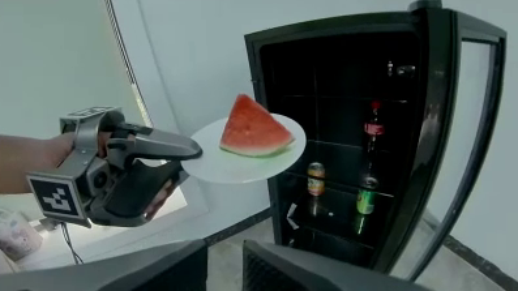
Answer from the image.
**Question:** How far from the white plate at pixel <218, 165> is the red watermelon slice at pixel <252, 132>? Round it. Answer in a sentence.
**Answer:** I'd say 5 centimeters.

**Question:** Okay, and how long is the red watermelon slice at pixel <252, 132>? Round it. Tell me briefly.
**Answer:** Estimated 7 centimeters.

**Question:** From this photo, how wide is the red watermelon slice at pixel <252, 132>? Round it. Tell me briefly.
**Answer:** About 5 centimeters across.

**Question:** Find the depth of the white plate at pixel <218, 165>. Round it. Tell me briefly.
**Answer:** Looks like 21 centimeters.

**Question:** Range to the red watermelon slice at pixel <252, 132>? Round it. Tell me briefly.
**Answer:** Maybe 20 centimeters.

